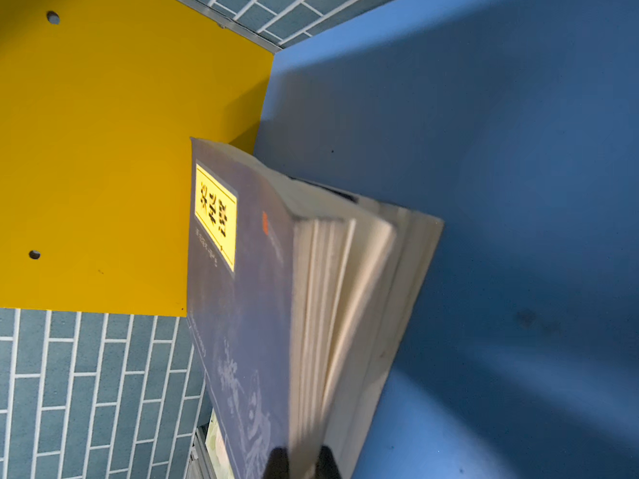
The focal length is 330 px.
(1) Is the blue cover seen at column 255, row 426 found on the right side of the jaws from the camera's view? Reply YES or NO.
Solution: NO.
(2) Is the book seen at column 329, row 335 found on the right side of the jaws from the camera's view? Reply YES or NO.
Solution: YES.
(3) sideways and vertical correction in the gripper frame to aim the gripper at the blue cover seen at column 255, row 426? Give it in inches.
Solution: Left 0.6 inches, down 1.0 inches.
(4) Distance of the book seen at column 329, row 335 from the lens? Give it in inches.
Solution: 3.5 inches.
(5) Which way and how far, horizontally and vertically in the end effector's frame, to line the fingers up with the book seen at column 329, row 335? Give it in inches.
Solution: Right 0.4 inches, up 1.3 inches.
